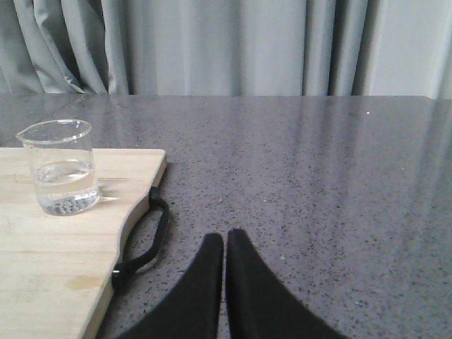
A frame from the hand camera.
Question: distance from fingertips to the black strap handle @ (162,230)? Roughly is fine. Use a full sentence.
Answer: The gap from the gripper tips to the black strap handle @ (162,230) is around 0.15 m.

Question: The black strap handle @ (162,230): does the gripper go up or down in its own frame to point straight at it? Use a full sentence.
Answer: For pointing at the black strap handle @ (162,230), the required vertical shift in the gripper frame is down.

